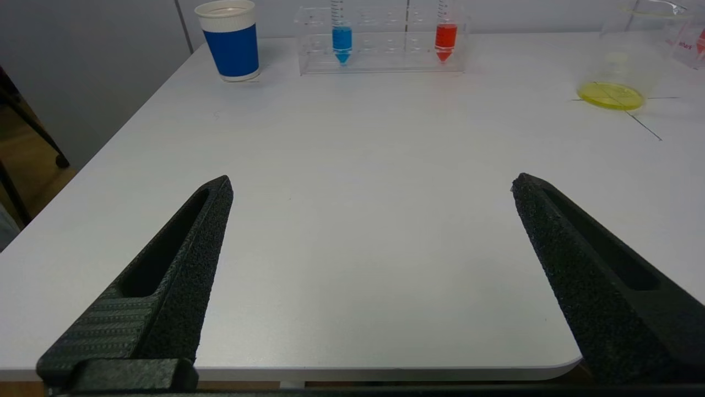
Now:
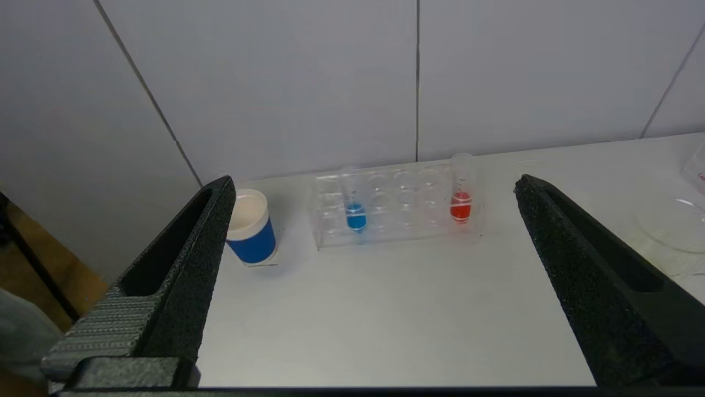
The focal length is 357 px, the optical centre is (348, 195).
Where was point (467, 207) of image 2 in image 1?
[452, 32]
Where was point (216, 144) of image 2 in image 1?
out of view
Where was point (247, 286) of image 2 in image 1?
[226, 92]
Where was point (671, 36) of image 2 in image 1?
out of view
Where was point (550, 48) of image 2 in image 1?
out of view
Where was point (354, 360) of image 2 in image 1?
[329, 135]
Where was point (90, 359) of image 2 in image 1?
on the gripper
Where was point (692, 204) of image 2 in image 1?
[674, 62]
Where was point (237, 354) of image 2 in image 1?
[208, 129]
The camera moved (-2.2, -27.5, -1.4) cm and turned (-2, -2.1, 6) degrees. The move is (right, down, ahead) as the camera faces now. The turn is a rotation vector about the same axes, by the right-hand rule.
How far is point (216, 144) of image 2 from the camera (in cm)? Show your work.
Same point in image 1: out of view, so can't triangulate
Depth ≈ 61.7 cm
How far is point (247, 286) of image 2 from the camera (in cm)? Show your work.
Same point in image 1: (226, 92)
Lens distortion: small
With the camera's turn undone = (226, 92) rotated by (2, 2.1, -6) degrees = (229, 92)
Disparity in y = 92 - 286 = -194 px
Pixels from centre = 92 - 195 = -103 px
Depth = (focal length * move down - pixels from centre * move ahead) / disparity = (357 * (-27.5) - (-103) * (-1.4)) / (-194) = (-9817.5 - 144.2) / (-194) = -9961.7 / (-194) = 51.3 cm
